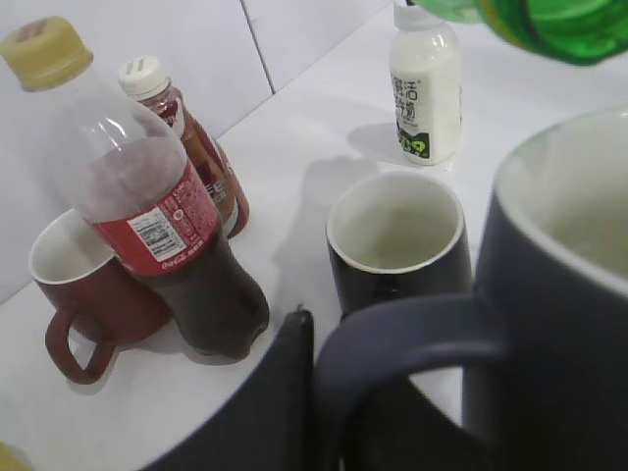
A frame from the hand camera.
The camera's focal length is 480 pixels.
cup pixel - (559, 294)
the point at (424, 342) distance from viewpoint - 74 millimeters
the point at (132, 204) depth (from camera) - 233 millimeters
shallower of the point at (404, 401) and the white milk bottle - The point at (404, 401)
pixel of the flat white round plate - Not in the image
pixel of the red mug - (93, 294)
